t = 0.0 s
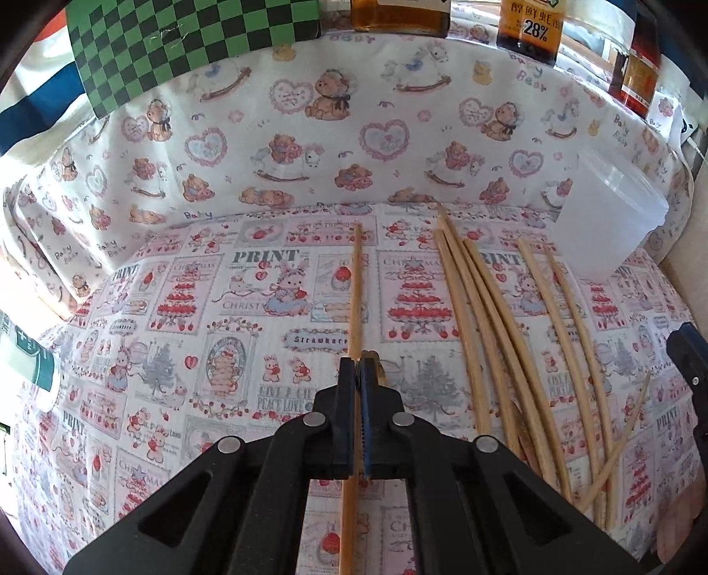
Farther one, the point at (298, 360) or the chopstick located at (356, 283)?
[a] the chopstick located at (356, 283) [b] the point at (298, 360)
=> [a] the chopstick located at (356, 283)
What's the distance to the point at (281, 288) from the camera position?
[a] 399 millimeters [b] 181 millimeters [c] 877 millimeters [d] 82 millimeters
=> [b] 181 millimeters
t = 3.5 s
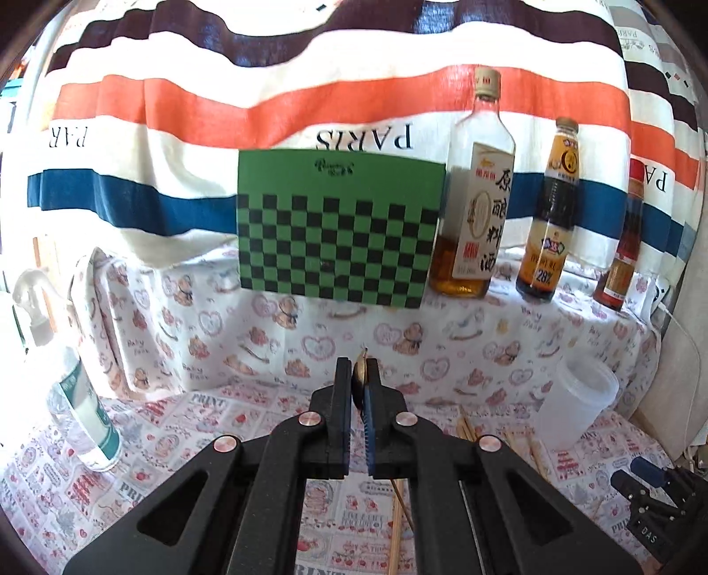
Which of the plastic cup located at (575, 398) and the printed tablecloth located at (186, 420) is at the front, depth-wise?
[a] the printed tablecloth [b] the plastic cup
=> [b] the plastic cup
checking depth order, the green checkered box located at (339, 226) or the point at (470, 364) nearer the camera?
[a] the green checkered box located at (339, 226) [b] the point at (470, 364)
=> [a] the green checkered box located at (339, 226)
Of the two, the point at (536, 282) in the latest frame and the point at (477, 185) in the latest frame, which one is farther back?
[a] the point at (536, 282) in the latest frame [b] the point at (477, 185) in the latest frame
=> [a] the point at (536, 282) in the latest frame
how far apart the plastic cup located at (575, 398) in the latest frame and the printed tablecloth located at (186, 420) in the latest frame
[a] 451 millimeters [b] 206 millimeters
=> [a] 451 millimeters
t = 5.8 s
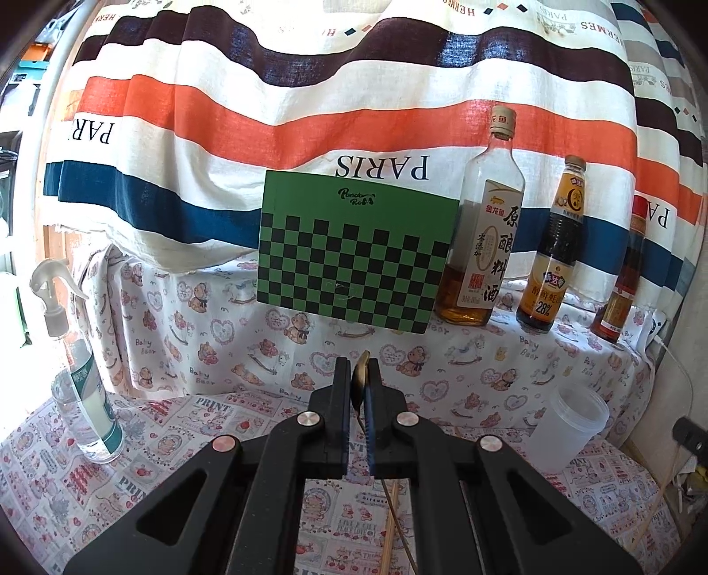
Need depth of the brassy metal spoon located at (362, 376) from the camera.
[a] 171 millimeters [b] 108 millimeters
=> [b] 108 millimeters
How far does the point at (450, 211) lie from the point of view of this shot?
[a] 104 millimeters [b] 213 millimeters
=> [b] 213 millimeters
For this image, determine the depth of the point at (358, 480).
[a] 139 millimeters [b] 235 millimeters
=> [b] 235 millimeters
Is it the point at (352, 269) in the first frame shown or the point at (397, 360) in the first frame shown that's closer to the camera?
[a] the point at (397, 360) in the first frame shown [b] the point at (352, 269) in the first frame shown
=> [a] the point at (397, 360) in the first frame shown
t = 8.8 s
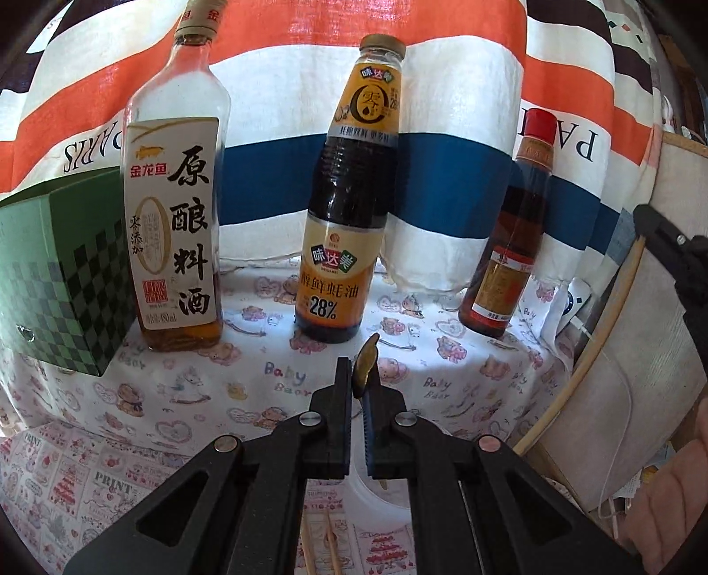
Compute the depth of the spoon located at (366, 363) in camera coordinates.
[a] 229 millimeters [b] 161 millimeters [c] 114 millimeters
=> [c] 114 millimeters
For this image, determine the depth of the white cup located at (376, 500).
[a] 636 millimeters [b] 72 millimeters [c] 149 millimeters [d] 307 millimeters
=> [c] 149 millimeters
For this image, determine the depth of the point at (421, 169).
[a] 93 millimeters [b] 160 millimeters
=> [b] 160 millimeters
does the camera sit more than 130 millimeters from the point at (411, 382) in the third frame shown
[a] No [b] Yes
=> [b] Yes
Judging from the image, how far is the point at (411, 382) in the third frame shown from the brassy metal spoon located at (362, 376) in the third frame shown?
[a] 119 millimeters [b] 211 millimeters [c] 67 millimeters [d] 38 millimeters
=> [b] 211 millimeters
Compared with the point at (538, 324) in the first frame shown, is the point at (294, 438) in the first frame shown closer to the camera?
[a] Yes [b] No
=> [a] Yes
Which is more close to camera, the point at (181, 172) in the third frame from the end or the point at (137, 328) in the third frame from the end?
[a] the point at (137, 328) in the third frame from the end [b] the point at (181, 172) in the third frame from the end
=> [b] the point at (181, 172) in the third frame from the end
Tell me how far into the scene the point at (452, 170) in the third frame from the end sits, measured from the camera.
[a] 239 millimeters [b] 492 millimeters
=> [a] 239 millimeters
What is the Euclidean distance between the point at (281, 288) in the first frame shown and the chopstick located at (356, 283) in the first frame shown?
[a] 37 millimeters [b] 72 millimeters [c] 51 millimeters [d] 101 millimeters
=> [c] 51 millimeters
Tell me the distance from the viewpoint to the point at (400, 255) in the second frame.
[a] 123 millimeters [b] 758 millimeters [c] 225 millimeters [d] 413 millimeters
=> [c] 225 millimeters
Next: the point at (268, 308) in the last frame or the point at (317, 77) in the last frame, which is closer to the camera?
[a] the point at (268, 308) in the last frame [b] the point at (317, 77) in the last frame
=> [b] the point at (317, 77) in the last frame
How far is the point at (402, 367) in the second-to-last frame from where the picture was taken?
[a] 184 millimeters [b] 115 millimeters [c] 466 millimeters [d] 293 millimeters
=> [d] 293 millimeters
